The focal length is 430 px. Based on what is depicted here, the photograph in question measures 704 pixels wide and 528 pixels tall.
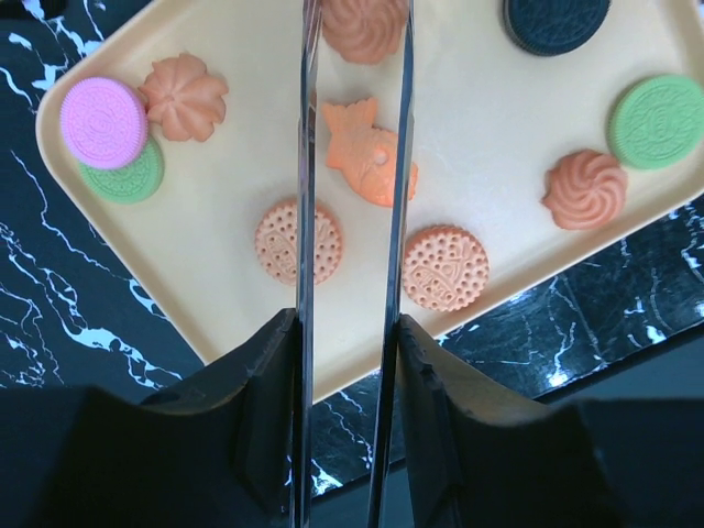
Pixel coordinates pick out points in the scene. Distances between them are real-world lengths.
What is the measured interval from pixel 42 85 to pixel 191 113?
0.285ft

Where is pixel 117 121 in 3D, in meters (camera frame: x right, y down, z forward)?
(-0.117, -0.073, 0.211)

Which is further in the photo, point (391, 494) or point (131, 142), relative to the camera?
point (391, 494)

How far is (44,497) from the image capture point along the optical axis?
0.03 m

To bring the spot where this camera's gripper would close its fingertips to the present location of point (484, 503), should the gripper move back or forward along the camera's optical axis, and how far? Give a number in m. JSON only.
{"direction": "back", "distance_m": 0.091}

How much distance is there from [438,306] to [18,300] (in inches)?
10.15

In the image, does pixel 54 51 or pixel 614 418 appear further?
pixel 54 51

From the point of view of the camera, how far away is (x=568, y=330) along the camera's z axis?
256 millimetres

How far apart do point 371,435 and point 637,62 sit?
0.26 metres

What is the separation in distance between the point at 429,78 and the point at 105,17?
0.547 ft

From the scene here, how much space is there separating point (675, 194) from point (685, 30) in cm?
7.7

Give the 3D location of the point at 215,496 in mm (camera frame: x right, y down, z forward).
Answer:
(-20, 33, 62)

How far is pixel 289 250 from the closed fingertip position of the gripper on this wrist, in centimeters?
9.5

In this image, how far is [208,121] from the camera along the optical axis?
0.717 feet

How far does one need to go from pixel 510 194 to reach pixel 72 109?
9.03 inches

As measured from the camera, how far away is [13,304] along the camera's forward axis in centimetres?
26.5

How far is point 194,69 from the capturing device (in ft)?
0.69

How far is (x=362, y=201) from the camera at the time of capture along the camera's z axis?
0.769ft

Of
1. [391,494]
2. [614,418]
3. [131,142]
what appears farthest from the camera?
[391,494]

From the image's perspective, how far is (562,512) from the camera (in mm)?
39

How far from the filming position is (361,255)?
244 millimetres

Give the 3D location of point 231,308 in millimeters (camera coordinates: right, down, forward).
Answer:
(-73, 24, 257)

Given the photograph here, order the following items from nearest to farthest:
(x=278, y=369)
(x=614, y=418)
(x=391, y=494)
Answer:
(x=614, y=418), (x=278, y=369), (x=391, y=494)

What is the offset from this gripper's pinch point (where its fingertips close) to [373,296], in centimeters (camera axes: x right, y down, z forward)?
(1.3, -0.3, 10.2)

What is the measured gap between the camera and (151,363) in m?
0.28

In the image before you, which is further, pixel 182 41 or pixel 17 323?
pixel 17 323

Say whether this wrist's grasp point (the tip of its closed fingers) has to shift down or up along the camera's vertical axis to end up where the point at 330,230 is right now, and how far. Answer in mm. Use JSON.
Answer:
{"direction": "up", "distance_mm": 39}
